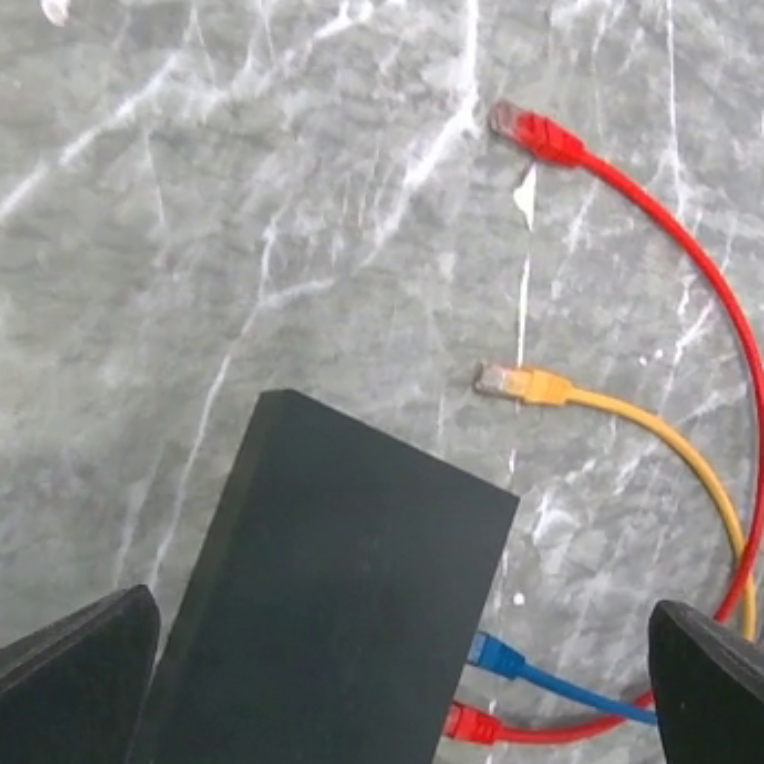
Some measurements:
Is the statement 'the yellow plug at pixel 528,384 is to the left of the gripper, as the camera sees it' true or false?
false
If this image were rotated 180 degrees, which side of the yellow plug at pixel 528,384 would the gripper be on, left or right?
right
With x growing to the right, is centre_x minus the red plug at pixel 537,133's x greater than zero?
no
